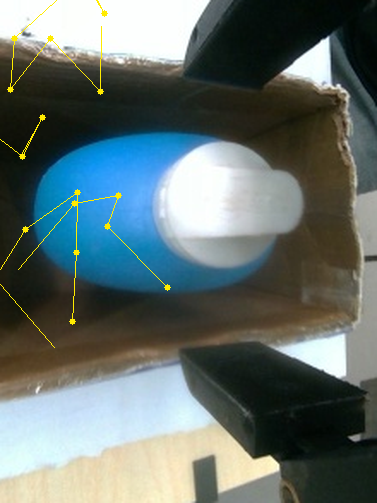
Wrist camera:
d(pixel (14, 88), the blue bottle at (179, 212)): 9 cm.
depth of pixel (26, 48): 11 cm.
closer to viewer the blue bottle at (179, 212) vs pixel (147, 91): The blue bottle at (179, 212).
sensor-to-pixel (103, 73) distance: 12 cm.
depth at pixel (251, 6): 7 cm.
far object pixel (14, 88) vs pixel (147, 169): Pixel (14, 88).
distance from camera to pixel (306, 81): 13 cm.
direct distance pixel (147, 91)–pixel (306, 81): 6 cm.
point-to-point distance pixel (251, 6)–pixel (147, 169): 4 cm.
